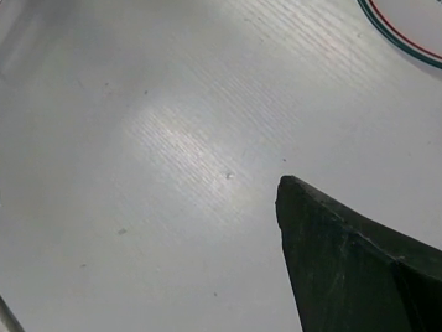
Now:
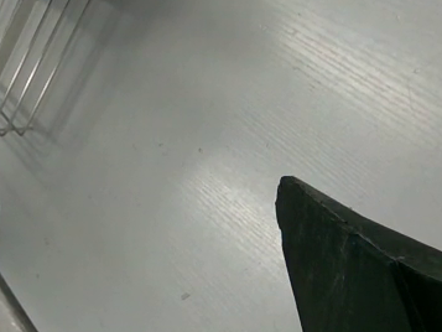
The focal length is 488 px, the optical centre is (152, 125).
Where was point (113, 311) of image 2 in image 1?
[51, 242]
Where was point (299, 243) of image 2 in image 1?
on the gripper
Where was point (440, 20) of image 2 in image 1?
out of view
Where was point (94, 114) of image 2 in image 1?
[41, 47]
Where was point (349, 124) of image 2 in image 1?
[292, 80]
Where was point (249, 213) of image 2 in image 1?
[189, 158]
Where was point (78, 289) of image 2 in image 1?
[17, 220]
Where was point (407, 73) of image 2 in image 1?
[351, 36]
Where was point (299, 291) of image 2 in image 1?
on the gripper
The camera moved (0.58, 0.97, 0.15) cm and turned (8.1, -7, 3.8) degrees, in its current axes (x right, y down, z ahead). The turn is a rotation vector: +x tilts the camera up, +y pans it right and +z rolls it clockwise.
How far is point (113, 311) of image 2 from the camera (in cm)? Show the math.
Match in image 1: (51, 242)
Lens distortion: small
With the camera's turn undone = (51, 242) rotated by (-8.1, 7, -3.8) degrees = (119, 320)
Parallax in y = 320 - 311 = 9 px, too small to triangulate
Depth by eye ≈ 47.7 cm
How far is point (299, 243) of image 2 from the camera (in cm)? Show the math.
Match in image 1: it moves with the camera, so can't triangulate
Depth by eye ≈ 12.5 cm
